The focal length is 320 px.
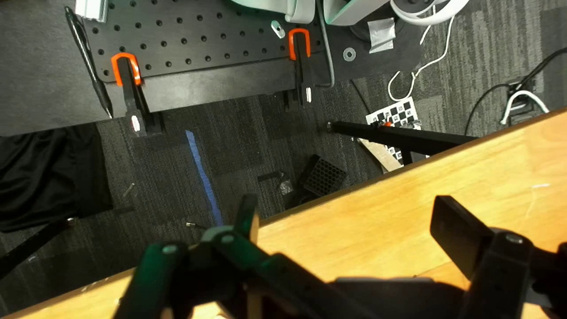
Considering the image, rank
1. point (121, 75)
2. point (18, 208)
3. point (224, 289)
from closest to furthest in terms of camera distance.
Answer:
point (224, 289)
point (121, 75)
point (18, 208)

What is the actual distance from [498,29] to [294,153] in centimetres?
111.1

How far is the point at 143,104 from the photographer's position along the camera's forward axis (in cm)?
42.9

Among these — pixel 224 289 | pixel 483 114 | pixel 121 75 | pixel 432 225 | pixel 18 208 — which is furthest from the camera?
pixel 483 114

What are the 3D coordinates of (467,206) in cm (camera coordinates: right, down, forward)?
(24.0, 5.9, 42.7)

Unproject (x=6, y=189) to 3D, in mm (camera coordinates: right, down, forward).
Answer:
(-1013, 101, 1183)

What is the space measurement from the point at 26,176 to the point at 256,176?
2.777ft

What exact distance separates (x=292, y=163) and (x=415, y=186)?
99.4 cm

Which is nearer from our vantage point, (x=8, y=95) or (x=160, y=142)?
(x=8, y=95)

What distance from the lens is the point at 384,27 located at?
1.548 ft

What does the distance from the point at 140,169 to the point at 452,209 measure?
1.302m

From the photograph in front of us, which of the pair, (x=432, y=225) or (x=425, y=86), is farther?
(x=425, y=86)

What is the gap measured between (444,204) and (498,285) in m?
0.067

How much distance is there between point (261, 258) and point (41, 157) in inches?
54.99

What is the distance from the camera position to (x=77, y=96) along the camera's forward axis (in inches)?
16.58

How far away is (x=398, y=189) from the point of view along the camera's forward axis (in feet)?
1.331

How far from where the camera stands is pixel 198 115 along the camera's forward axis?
1.274 metres

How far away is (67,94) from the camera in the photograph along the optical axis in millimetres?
418

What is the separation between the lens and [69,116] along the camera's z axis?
1.396 feet

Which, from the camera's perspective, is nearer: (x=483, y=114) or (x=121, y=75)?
(x=121, y=75)

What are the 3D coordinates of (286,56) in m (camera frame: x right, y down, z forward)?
(0.002, -0.146, 0.452)

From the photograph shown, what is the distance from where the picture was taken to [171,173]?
130.1 cm

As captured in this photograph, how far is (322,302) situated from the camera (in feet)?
0.253
